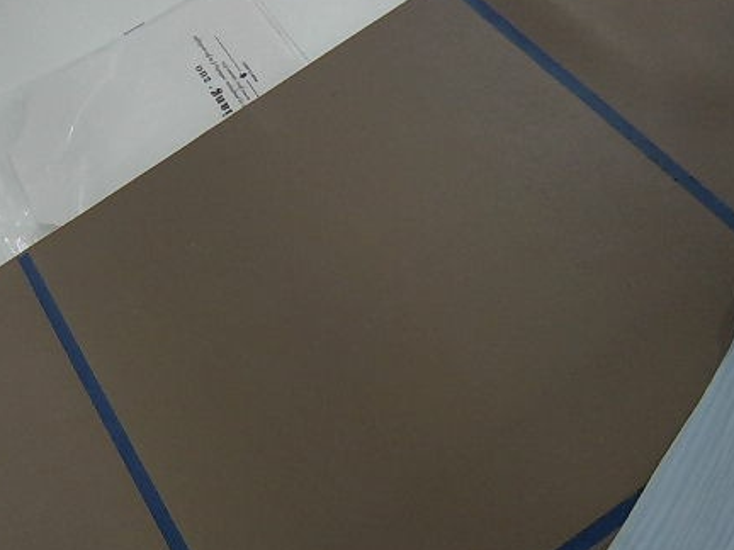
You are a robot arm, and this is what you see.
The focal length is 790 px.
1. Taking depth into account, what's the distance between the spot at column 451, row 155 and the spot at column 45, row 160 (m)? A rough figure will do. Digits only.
0.42
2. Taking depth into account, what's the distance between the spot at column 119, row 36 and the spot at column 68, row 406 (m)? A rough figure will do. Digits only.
0.47
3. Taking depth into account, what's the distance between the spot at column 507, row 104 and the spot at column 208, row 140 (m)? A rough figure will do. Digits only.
0.23
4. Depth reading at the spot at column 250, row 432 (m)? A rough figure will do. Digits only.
0.50
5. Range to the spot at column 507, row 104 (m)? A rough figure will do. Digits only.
0.59
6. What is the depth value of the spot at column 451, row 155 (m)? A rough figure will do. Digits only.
0.58
